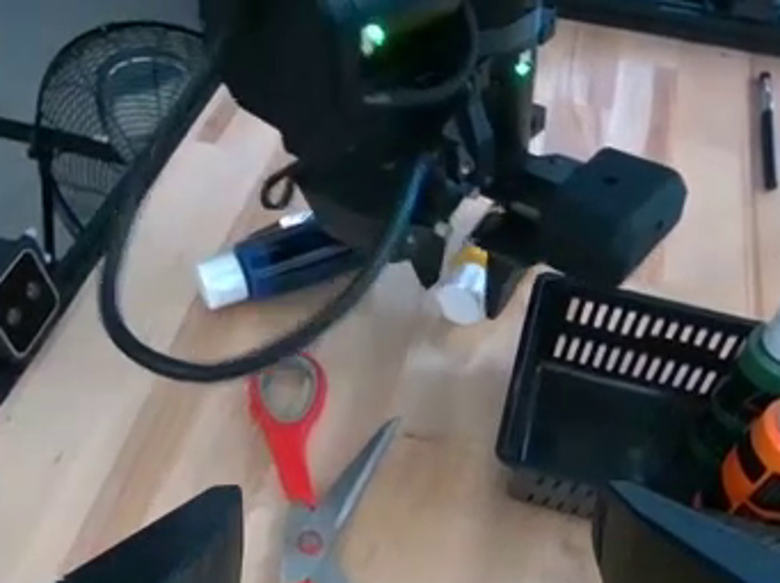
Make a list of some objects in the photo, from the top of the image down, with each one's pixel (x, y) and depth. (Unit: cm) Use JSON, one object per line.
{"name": "black mesh fan", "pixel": [108, 92], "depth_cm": 115.5}
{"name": "blue paint bottle", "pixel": [289, 254], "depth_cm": 39.8}

